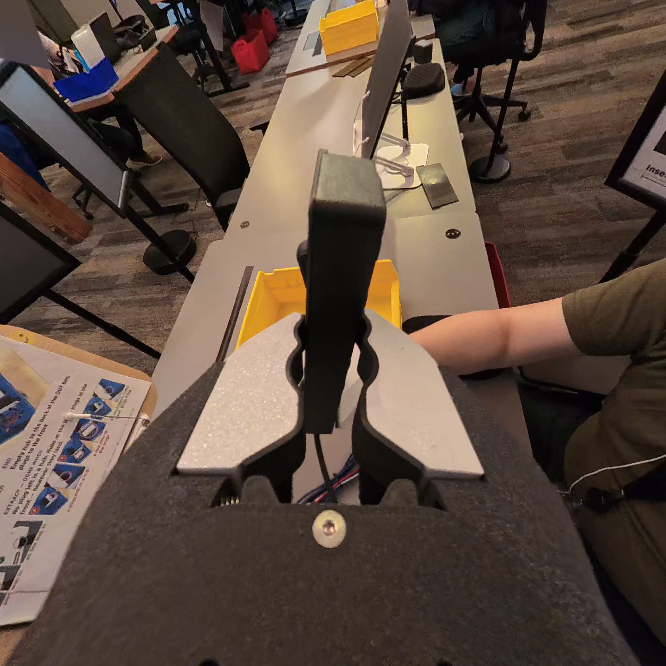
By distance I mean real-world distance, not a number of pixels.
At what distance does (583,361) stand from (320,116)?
1280mm

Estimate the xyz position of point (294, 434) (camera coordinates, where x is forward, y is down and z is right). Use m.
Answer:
(0.070, 0.025, -0.010)

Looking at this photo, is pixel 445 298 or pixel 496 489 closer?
pixel 496 489

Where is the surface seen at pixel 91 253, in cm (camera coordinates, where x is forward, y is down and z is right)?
(236.5, -67.7, -204.5)

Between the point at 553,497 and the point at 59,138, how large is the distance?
3.415 feet

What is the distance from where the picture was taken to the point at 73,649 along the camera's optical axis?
37mm

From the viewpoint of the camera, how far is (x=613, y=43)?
2132 millimetres

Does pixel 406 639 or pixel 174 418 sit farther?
pixel 174 418

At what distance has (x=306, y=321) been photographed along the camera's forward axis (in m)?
0.112

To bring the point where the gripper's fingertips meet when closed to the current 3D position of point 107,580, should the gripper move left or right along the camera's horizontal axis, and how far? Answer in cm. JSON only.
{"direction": "left", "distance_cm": 3.6}

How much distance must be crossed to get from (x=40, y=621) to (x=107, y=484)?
0.021 metres

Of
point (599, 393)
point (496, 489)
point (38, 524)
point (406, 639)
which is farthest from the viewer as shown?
point (599, 393)

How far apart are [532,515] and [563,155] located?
2385 mm

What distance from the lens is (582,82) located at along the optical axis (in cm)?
199.2

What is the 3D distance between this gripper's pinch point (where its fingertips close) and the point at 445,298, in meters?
0.504

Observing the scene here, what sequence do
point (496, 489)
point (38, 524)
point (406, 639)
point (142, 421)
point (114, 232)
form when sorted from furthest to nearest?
point (114, 232), point (142, 421), point (38, 524), point (496, 489), point (406, 639)

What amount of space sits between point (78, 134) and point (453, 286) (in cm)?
102.8

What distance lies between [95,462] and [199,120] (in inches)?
55.24

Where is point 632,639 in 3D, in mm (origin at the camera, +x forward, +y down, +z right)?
(384, 421, 412)

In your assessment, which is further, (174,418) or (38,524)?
(38,524)

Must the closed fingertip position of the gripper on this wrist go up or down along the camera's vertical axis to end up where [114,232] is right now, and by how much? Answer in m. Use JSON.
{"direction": "up", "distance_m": 0.867}

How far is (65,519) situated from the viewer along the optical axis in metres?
0.348

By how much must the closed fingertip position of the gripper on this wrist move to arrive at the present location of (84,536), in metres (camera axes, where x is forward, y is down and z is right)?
(-0.093, 0.046, -0.044)

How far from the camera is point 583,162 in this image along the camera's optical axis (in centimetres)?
162.1

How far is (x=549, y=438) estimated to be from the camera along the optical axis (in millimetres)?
535

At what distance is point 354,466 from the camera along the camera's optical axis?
456mm

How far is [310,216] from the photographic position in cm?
8.1
